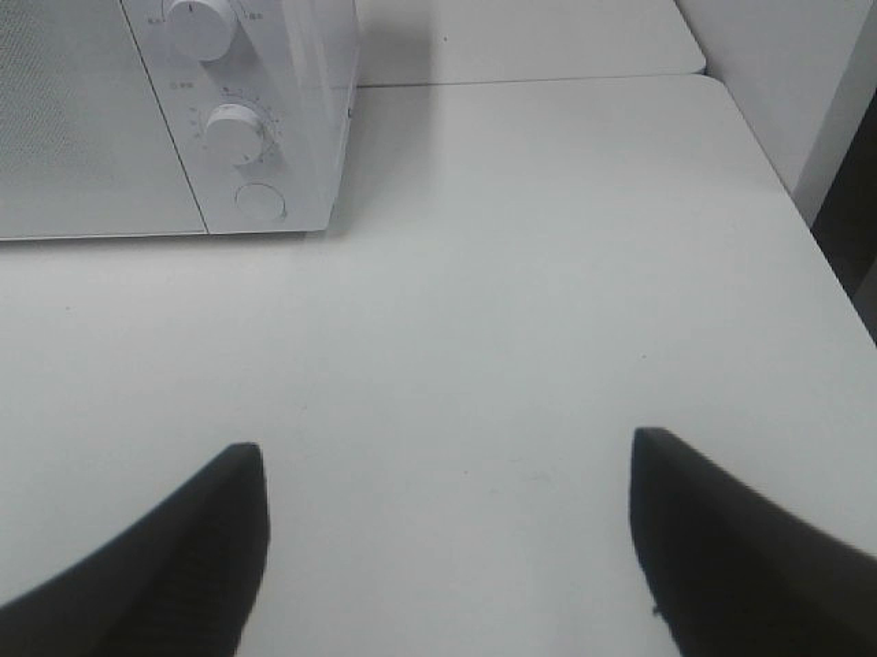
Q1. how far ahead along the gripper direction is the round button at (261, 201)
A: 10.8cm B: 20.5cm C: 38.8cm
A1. C

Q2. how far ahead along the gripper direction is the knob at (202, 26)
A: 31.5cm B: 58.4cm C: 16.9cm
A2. A

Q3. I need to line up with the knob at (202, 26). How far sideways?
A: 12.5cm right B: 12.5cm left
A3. B

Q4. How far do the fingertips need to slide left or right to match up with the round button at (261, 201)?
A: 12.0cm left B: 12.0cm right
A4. A

